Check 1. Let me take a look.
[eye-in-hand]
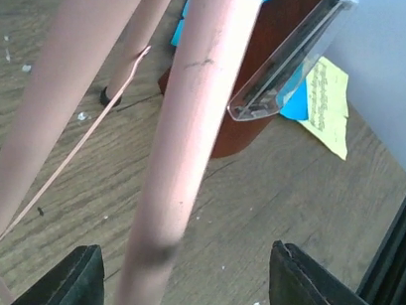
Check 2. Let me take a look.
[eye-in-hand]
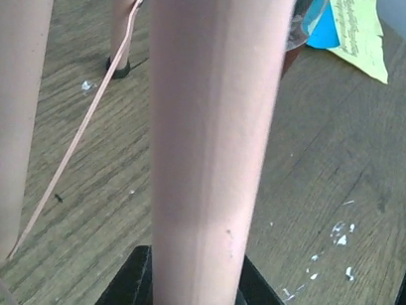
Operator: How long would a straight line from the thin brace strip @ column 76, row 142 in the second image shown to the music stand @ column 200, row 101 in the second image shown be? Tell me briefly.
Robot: That's roughly 0.248 metres.
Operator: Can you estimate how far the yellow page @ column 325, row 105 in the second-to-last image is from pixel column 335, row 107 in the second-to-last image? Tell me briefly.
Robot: I'd say 0.022 metres.
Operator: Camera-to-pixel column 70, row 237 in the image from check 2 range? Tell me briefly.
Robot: Its depth is about 0.254 metres.
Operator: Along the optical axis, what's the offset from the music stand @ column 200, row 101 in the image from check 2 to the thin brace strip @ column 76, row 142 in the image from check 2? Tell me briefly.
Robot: Estimated 0.231 metres.
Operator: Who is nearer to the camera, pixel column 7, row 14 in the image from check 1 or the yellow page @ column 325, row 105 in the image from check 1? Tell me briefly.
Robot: Pretty sure it's pixel column 7, row 14 in the image from check 1.
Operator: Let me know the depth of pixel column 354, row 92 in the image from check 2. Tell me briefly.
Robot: Estimated at 0.463 metres.
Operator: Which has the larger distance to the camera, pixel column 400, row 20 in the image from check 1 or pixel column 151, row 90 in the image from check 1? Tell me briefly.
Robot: Pixel column 400, row 20 in the image from check 1, it's more distant.
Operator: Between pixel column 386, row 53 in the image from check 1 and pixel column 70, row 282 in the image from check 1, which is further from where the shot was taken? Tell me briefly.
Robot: Pixel column 386, row 53 in the image from check 1 is the farther one.
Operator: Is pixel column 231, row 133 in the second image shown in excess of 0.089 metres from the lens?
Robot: no
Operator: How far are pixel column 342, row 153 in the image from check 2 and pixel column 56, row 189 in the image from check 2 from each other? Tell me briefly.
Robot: 0.279 metres or so.
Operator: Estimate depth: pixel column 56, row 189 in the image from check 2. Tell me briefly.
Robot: Its depth is about 0.264 metres.
